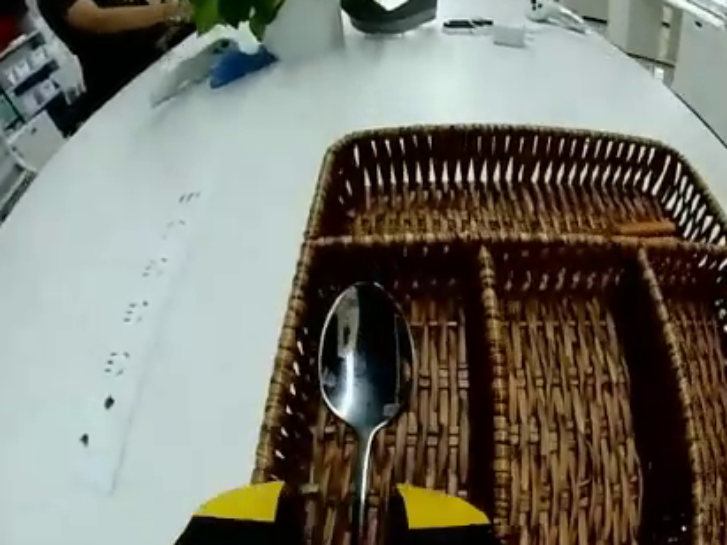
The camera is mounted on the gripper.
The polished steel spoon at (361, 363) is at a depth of 131 millimetres.
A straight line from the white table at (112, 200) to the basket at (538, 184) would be 437 millimetres long.
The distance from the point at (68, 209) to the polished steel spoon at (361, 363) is 504 millimetres.
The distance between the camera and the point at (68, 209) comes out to 396 millimetres.
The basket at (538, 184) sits 237 millimetres from the camera.
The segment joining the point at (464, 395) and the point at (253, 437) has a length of 105 millimetres.
